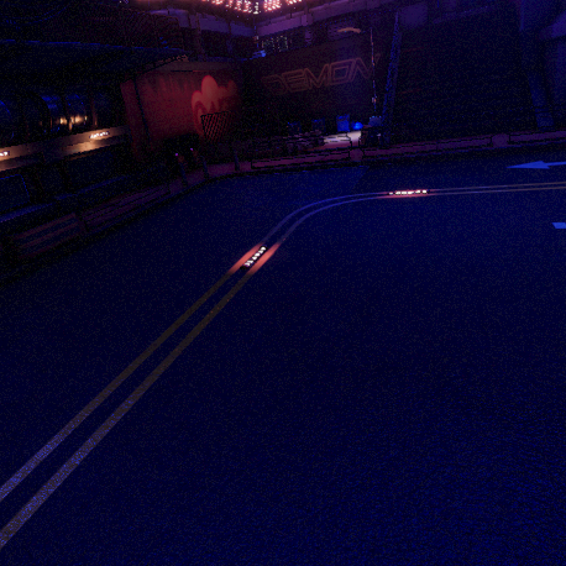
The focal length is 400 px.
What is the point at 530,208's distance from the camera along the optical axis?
9.48 meters

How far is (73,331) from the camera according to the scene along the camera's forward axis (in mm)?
7046

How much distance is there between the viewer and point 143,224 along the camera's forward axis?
1328 cm

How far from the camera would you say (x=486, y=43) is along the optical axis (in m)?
21.6

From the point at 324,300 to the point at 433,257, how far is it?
8.18 feet

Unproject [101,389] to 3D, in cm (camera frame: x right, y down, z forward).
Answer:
(-253, 145, 546)

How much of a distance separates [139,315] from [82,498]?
3685mm

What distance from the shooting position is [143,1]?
2089 cm

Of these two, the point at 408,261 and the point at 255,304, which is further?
the point at 408,261

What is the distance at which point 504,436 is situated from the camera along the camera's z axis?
13.6 feet

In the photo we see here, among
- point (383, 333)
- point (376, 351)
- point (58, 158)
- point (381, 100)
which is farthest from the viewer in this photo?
point (381, 100)

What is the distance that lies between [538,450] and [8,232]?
12.7 m

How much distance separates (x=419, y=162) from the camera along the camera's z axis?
1569cm

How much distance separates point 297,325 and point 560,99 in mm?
17310

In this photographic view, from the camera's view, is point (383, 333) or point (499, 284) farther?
point (499, 284)

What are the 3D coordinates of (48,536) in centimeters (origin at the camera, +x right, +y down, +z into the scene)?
(-215, 229, 368)

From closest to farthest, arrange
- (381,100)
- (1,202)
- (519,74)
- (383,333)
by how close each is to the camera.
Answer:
(383,333) → (1,202) → (519,74) → (381,100)

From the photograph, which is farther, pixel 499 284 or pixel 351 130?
pixel 351 130

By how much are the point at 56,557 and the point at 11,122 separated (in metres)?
15.1

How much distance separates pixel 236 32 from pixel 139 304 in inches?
1109

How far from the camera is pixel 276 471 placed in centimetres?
405

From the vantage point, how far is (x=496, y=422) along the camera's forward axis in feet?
14.1

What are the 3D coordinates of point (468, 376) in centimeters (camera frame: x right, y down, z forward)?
(211, 104, 490)
